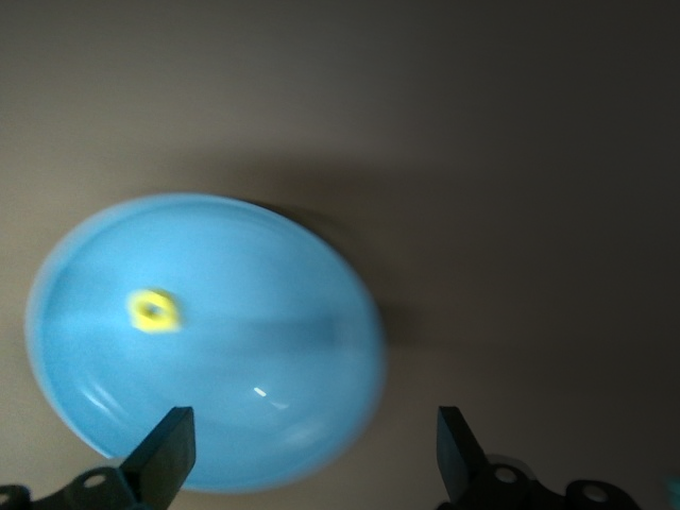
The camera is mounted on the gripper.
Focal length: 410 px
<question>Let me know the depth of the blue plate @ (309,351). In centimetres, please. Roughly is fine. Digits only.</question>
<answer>26</answer>
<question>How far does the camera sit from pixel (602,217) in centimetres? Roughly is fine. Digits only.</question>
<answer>24</answer>
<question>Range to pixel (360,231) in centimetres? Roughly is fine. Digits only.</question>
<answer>24</answer>
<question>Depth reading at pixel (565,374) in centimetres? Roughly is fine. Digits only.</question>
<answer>28</answer>
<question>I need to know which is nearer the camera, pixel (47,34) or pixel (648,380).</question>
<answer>pixel (47,34)</answer>
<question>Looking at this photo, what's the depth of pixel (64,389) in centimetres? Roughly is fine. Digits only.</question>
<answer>24</answer>
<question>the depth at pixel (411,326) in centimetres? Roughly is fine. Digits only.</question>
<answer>26</answer>
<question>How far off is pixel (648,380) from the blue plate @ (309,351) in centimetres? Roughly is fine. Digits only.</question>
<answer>24</answer>
